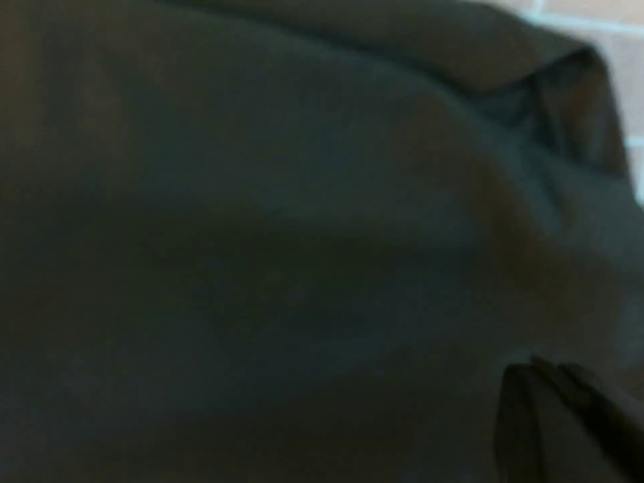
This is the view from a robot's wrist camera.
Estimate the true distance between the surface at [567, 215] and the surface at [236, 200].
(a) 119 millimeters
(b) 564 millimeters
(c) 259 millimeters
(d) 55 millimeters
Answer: a
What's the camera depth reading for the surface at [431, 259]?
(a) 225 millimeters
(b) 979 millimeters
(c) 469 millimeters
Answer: a
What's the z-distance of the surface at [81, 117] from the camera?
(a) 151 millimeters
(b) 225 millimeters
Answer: b
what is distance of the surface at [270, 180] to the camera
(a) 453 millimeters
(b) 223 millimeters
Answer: b
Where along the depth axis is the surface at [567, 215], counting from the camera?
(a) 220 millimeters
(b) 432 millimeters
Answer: a
